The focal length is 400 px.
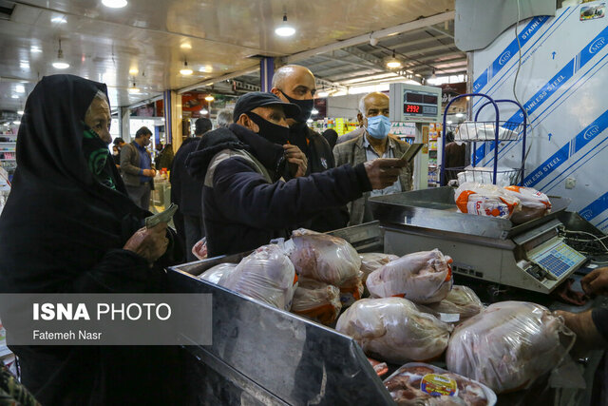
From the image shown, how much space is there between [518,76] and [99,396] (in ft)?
11.1

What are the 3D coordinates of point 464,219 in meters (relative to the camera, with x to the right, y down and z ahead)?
(0.65, 0.07, 1.62)

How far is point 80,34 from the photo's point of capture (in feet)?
22.3

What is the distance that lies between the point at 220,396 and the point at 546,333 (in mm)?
937

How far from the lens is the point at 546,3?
290 cm

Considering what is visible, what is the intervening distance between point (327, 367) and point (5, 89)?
16591 mm

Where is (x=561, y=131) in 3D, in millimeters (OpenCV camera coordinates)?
(1927, -532, 2990)

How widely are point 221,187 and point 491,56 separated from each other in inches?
108

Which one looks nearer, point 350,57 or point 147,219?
point 147,219

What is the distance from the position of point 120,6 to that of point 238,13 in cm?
157

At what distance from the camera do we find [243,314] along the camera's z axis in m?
1.08

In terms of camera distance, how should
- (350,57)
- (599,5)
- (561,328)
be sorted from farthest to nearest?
(350,57) → (599,5) → (561,328)

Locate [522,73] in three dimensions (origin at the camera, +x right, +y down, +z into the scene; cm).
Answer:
(170, -101, 312)

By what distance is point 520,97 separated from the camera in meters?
3.15

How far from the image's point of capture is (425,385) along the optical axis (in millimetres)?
919

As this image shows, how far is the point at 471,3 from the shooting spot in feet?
10.4

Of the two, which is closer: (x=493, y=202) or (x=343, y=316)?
(x=343, y=316)

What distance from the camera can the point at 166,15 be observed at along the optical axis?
5.81 meters

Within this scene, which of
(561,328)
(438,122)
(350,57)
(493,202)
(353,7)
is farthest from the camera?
(350,57)

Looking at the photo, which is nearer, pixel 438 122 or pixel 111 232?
pixel 111 232

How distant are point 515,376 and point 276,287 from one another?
631 mm

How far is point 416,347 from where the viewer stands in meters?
1.03

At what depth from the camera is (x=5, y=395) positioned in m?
0.59
